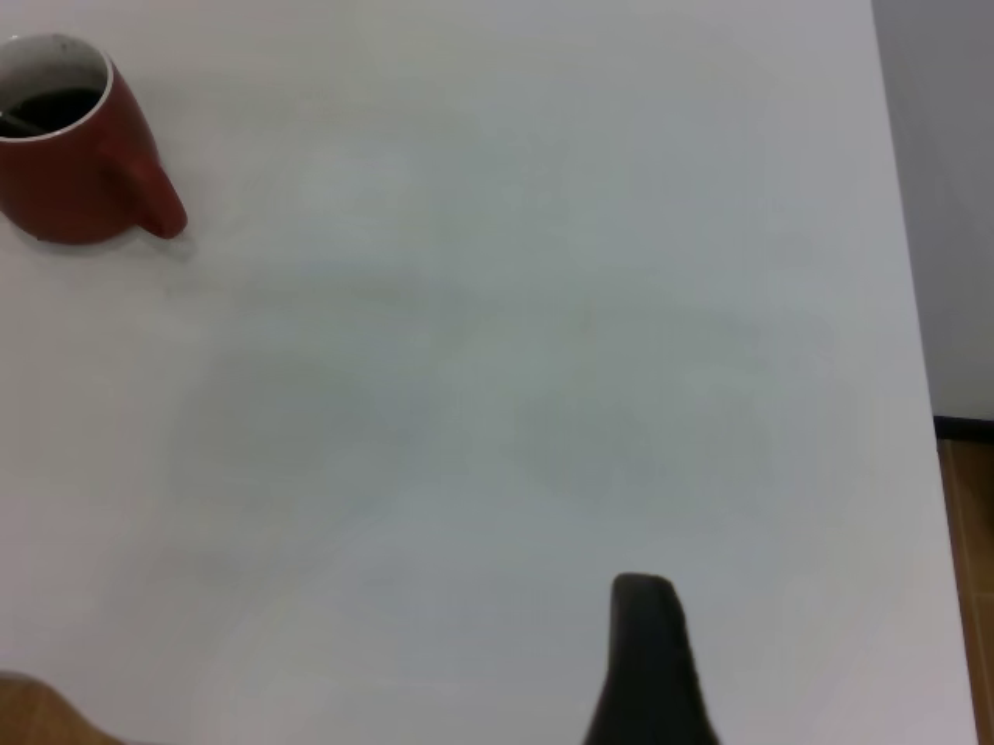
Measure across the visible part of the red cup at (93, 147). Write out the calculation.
Physical size ≈ 10.9 cm
Edges: (93, 47), (93, 241)
Size in the image = 241 - 47 = 194 px
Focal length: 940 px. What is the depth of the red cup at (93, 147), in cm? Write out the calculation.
Depth = focal length × physical size / size in the image = 940 × 10.9 / 194 = 52.8 cm
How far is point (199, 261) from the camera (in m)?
0.563
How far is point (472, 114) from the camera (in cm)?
62.9
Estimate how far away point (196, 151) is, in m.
0.599
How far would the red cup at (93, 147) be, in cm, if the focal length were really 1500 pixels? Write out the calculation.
Depth = focal length × physical size / size in the image = 1500 × 10.9 / 194 = 84.3 cm
